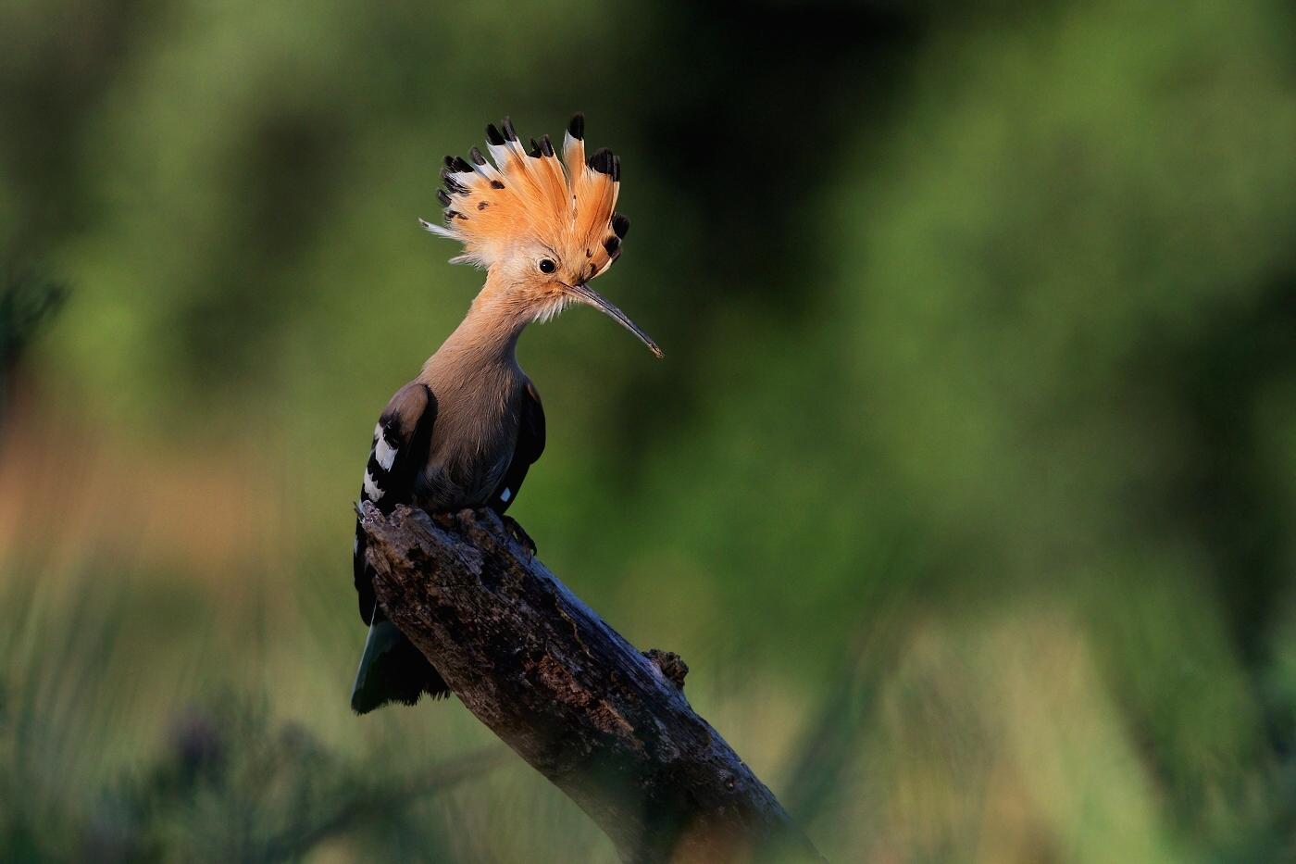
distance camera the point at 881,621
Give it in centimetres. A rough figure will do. Around 36 cm
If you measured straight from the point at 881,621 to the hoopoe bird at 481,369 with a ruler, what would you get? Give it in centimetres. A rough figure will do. Around 35 cm
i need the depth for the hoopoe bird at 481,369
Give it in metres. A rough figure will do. Around 0.69 m
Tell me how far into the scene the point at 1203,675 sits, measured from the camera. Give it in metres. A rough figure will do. Around 0.40 m
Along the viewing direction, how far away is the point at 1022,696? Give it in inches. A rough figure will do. Around 15 in
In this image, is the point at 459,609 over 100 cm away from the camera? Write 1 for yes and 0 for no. 0
